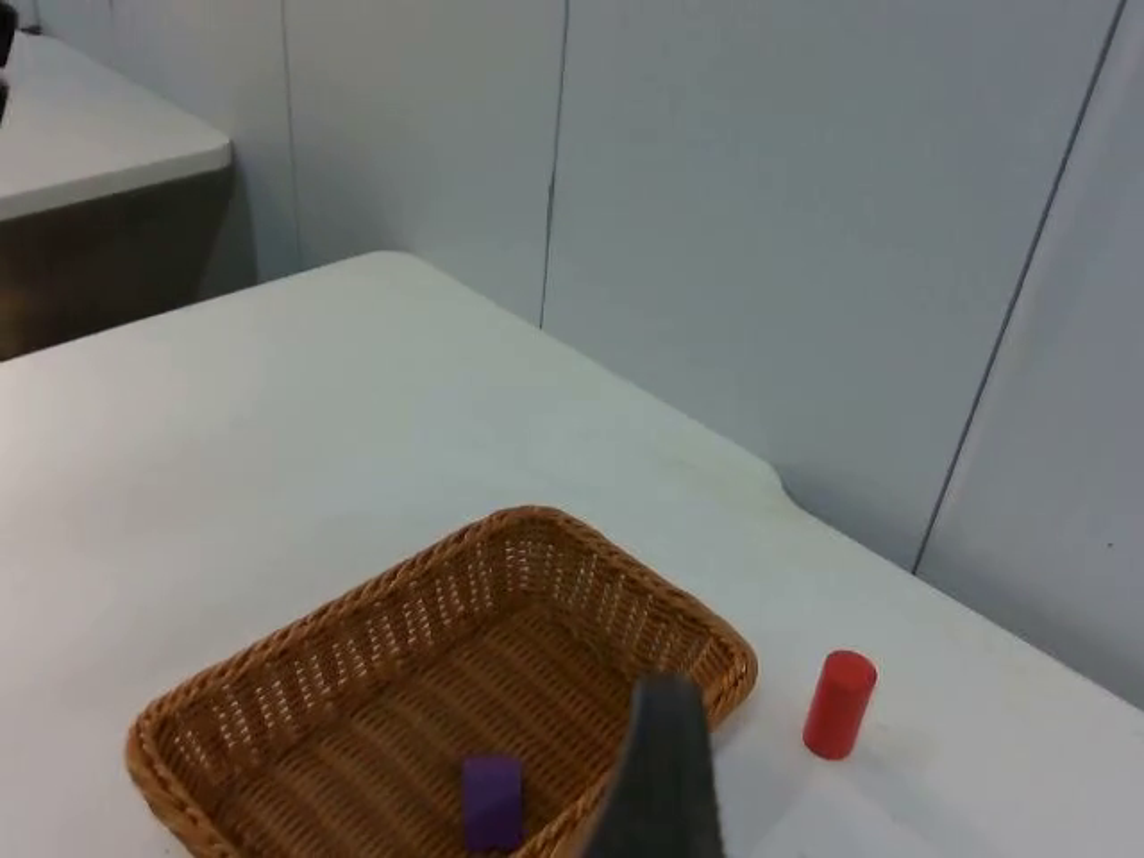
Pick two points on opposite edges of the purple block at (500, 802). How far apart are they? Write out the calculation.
Real size ≈ 3.1 cm
Endpoints: (461, 804), (522, 802)
Size in the image = √((522 − 461)² + (804 − 802)²) = 61 px
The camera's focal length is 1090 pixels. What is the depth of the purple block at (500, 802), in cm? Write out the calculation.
Depth = focal length × real size ÷ size in the image = 1090 × 3.1 ÷ 61 = 55.4 cm
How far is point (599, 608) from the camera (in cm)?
68.0
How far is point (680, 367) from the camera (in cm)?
93.4
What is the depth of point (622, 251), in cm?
93.3
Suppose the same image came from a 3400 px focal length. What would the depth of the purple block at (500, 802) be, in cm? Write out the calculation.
Depth = focal length × real size ÷ size in the image = 3400 × 3.1 ÷ 61 = 172.8 cm
